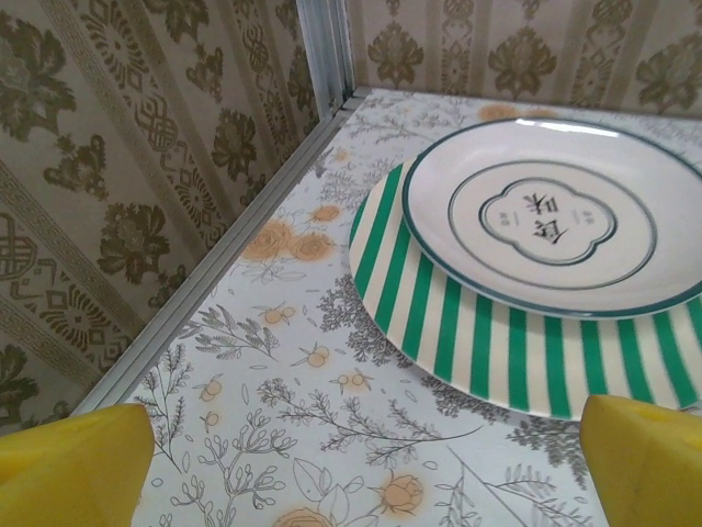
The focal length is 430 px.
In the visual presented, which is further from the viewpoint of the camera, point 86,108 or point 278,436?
point 86,108

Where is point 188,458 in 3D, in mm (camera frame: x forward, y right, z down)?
(240, -94, 110)

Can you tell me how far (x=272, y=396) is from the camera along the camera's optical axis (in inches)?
10.17

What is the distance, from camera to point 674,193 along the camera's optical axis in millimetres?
283

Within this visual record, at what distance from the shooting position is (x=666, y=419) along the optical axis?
0.08 meters

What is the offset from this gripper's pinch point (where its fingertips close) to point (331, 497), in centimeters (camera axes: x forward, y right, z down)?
(12.4, -1.4, 8.5)

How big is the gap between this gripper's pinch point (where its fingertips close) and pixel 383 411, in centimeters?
15.9

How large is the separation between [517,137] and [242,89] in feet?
0.85

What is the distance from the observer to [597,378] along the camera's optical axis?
8.66 inches

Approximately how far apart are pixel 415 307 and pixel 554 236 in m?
0.11

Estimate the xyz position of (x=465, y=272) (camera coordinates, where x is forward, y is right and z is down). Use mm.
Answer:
(249, 65, 5)

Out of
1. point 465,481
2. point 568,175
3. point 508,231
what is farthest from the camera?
point 568,175

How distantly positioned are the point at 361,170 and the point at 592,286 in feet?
0.72

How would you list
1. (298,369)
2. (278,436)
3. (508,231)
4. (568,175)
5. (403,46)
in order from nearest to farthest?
(278,436), (298,369), (508,231), (568,175), (403,46)

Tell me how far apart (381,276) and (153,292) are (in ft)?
0.70

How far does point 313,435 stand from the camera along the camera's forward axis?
0.785ft

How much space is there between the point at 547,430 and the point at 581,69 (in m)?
0.37

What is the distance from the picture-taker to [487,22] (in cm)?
43.4

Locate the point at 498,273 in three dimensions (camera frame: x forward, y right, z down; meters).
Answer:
(0.261, 0.088, 0.006)

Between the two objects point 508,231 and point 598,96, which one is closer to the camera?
point 508,231

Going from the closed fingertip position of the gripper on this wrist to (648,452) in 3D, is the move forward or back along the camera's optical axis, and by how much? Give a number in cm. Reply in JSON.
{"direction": "back", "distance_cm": 2.1}

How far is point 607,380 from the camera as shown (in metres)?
0.22

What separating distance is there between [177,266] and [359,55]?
0.33 metres

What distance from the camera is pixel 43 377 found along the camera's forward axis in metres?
0.30

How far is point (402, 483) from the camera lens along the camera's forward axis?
218 mm

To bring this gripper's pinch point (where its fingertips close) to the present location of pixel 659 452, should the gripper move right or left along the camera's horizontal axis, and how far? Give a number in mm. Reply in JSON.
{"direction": "right", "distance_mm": 49}

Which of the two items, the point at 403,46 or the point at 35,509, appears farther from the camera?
the point at 403,46
